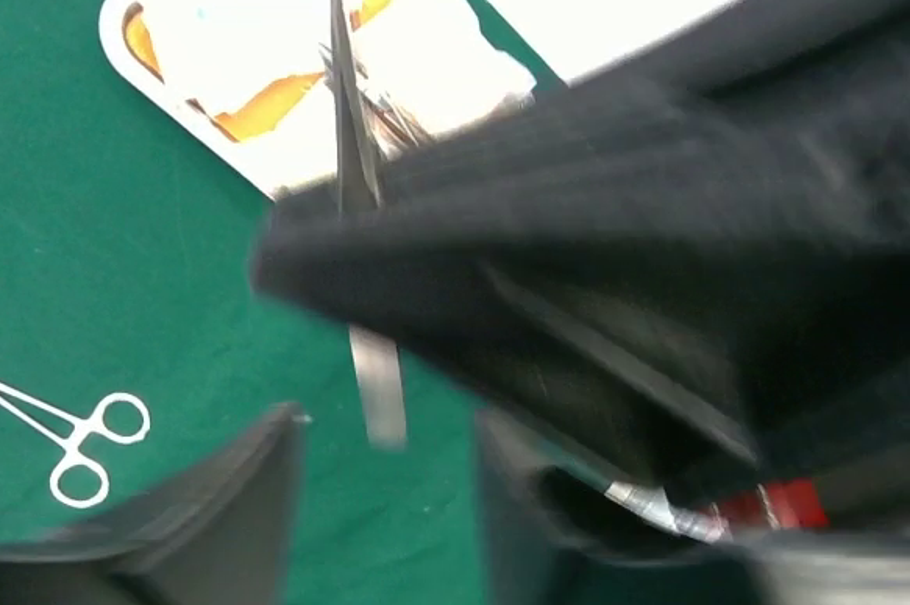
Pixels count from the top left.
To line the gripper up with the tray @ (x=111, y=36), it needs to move 7.0 inches to the left.
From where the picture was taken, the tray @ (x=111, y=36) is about 14.4 inches away.
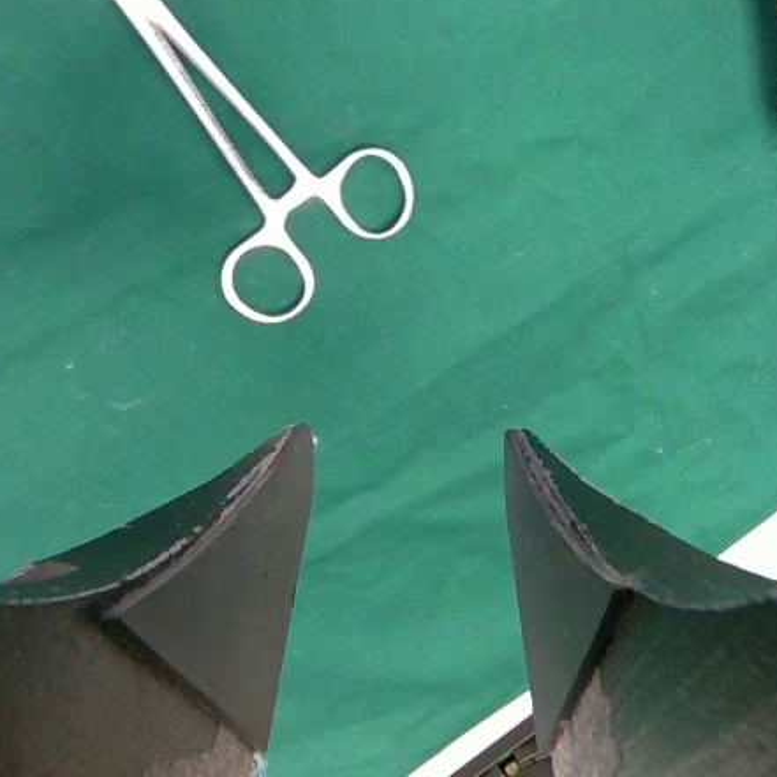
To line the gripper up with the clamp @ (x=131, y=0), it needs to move 3.0 inches to the left.
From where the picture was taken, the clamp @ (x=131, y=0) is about 7.2 inches away.
